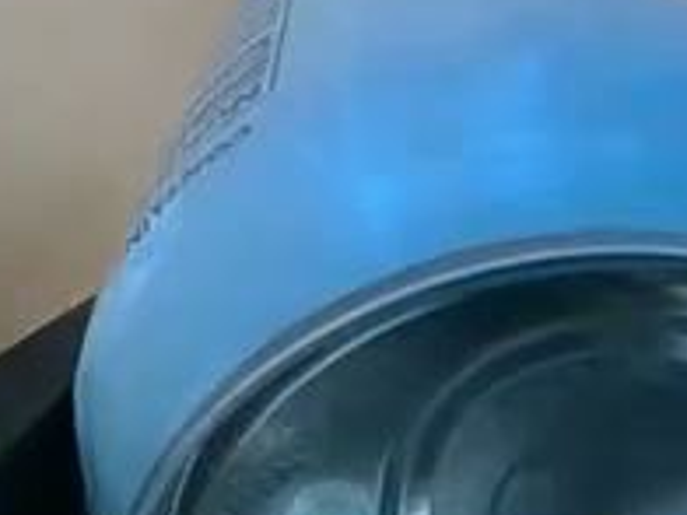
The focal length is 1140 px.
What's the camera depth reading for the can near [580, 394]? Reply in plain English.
The camera sees the can near [580, 394] at a depth of 72 millimeters.

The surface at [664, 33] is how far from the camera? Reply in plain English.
The camera sees the surface at [664, 33] at a depth of 74 millimeters.

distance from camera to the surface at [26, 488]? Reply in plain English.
The estimated depth of the surface at [26, 488] from the camera is 73 millimeters.

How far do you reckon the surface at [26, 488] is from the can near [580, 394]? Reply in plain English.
In the real scene, the surface at [26, 488] and the can near [580, 394] are separated by 35 millimeters, point to point.

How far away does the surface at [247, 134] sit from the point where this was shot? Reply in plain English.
The range from the camera to the surface at [247, 134] is 76 millimeters.

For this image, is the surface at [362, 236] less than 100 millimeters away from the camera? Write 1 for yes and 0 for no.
1

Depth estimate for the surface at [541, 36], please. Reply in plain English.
Looking through the camera, the surface at [541, 36] is about 73 millimeters away.

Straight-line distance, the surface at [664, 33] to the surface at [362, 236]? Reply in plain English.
The distance separating the surface at [664, 33] and the surface at [362, 236] is roughly 26 millimeters.

